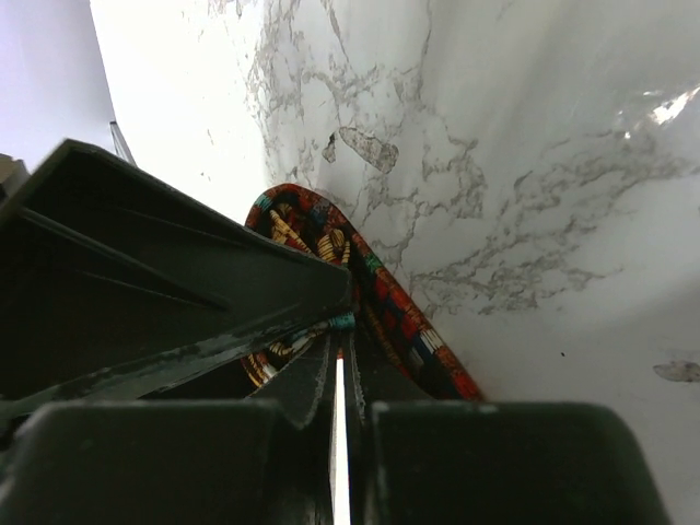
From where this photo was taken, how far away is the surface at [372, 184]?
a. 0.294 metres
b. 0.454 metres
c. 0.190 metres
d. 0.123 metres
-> d. 0.123 metres
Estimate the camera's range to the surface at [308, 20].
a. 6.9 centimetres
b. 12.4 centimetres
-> b. 12.4 centimetres
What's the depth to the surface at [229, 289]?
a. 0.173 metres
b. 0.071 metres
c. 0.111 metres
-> c. 0.111 metres
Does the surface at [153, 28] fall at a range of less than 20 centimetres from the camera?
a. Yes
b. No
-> b. No
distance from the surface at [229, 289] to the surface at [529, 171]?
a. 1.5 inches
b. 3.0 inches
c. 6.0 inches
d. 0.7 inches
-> b. 3.0 inches
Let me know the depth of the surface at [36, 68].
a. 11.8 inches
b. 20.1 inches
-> b. 20.1 inches
